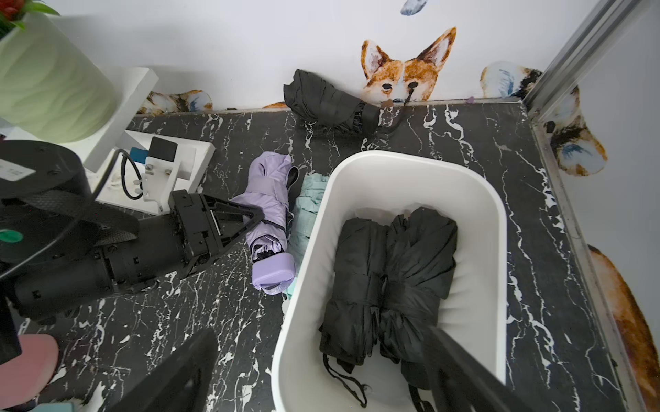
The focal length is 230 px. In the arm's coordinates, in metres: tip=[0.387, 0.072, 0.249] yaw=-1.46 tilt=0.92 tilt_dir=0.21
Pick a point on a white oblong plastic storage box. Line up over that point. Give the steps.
White oblong plastic storage box: at (381, 183)
Going straight down, the gripper lands at: (342, 334)
Offset right in the picture ≈ 0.054 m
Offset up in the picture ≈ 0.152 m
Picture right, in the arm's axes = (cos(yaw), sin(yaw)) = (cos(-1.46), sin(-1.46)) = (0.111, -0.994)
Picture up, in the arm's axes = (-sin(yaw), cos(yaw)) = (0.994, 0.111)
Move = offset right · picture right + offset up · picture up = 0.054 · (0.111, -0.994) + 0.152 · (0.994, 0.111) = (0.157, -0.037) m
Target = tip + move = (0.387, 0.072) + (0.157, -0.037) = (0.544, 0.035) m
Length of the move = √(0.157² + (-0.037)²) = 0.161 m
Lined up before moving (within 0.02 m)? 0.161 ≥ 0.02, so no
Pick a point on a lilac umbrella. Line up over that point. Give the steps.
Lilac umbrella: at (266, 192)
Going straight down, the gripper lands at: (342, 334)
Offset right in the picture ≈ -0.099 m
Offset up in the picture ≈ 0.164 m
Picture right, in the arm's axes = (cos(yaw), sin(yaw)) = (cos(-1.46), sin(-1.46)) = (0.111, -0.994)
Picture up, in the arm's axes = (-sin(yaw), cos(yaw)) = (0.994, 0.111)
Move = offset right · picture right + offset up · picture up = -0.099 · (0.111, -0.994) + 0.164 · (0.994, 0.111) = (0.152, 0.117) m
Target = tip + move = (0.387, 0.072) + (0.152, 0.117) = (0.539, 0.189) m
Length of the move = √(0.152² + 0.117²) = 0.192 m
Lined up before moving (within 0.02 m)? 0.192 ≥ 0.02, so no
